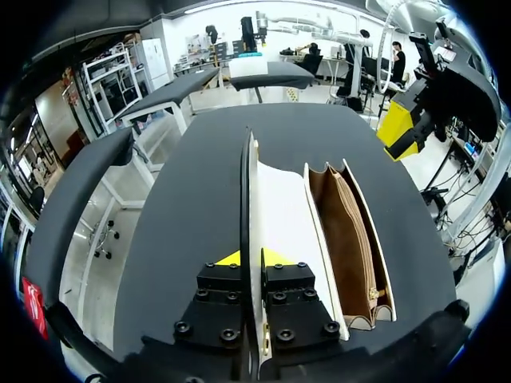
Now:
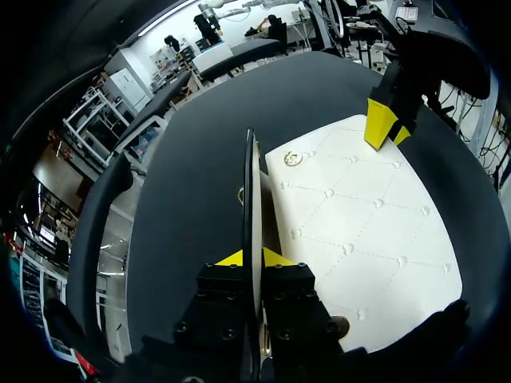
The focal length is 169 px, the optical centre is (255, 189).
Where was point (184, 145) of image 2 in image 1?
[208, 160]
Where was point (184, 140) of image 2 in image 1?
[209, 153]
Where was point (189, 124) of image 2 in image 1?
[216, 138]
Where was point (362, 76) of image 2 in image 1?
[382, 155]
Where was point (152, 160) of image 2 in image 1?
[169, 159]
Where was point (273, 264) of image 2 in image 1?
on the gripper
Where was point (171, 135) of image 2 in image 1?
[193, 139]
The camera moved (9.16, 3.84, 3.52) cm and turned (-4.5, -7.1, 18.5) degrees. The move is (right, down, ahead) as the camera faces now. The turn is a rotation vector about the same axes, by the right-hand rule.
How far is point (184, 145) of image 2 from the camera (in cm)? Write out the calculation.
Match in image 1: (208, 160)
Lens distortion: too large to triangulate
Depth ≈ 40.0 cm
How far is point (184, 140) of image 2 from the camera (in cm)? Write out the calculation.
Match in image 1: (209, 153)
Lens distortion: too large to triangulate
Depth ≈ 41.9 cm
